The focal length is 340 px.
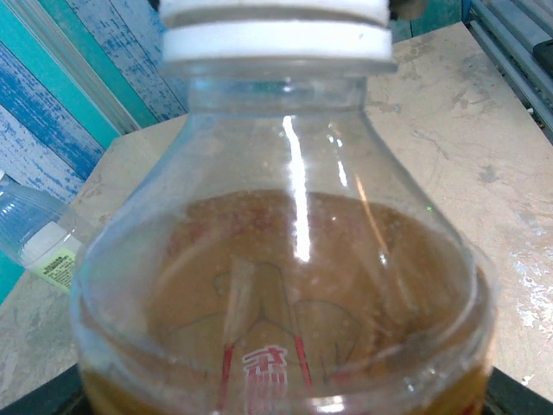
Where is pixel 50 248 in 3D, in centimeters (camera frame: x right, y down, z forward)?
(-19.6, 3.5, 28.8)

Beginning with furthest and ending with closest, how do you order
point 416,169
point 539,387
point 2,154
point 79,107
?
point 79,107, point 2,154, point 416,169, point 539,387

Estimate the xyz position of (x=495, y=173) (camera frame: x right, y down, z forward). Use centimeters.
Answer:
(20.2, -3.2, 31.1)

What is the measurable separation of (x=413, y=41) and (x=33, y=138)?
67.2 centimetres

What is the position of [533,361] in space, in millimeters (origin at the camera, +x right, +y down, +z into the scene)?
(160, 97, 210)

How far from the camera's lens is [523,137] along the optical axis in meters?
0.326

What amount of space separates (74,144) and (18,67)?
15.5 centimetres

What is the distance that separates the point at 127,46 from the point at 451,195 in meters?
0.656

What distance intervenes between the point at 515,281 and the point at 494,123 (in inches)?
7.38

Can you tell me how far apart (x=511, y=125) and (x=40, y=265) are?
0.467 meters

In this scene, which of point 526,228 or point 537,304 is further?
point 526,228

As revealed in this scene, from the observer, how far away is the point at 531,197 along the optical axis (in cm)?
28.2

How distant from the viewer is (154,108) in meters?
0.765

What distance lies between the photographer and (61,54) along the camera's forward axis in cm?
66.4

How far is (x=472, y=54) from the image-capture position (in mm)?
446

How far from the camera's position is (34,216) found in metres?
0.280

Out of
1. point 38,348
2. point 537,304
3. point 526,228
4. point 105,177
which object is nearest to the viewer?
point 537,304

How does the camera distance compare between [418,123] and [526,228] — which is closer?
[526,228]

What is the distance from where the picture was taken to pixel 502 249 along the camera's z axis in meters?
0.263

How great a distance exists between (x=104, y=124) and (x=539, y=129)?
780mm

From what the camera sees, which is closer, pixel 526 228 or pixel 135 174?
pixel 526 228

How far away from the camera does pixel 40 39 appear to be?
64.2cm

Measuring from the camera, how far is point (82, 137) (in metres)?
0.693
